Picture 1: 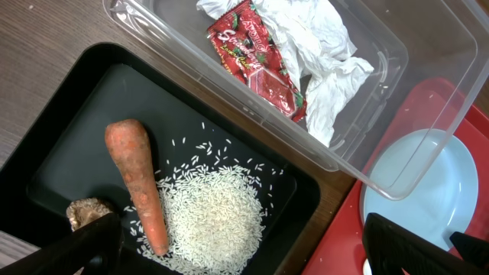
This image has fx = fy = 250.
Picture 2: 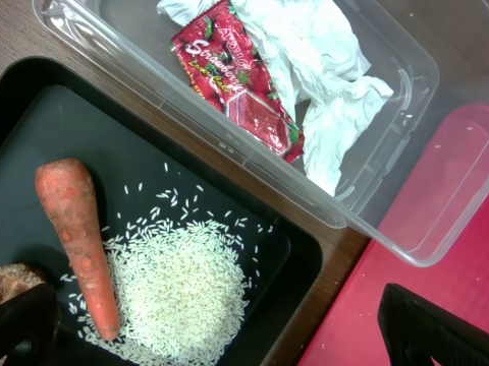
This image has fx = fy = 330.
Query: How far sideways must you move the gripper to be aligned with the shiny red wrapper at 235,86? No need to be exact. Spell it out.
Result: One centimetre to the right
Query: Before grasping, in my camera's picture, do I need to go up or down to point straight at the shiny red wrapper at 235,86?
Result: Up
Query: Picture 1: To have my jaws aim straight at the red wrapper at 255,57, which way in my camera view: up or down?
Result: Up
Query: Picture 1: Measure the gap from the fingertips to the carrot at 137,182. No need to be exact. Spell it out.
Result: Seventeen centimetres
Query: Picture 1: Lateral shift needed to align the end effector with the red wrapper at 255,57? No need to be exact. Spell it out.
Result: One centimetre to the right
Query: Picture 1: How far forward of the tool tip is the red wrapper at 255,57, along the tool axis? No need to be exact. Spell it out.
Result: Twenty centimetres
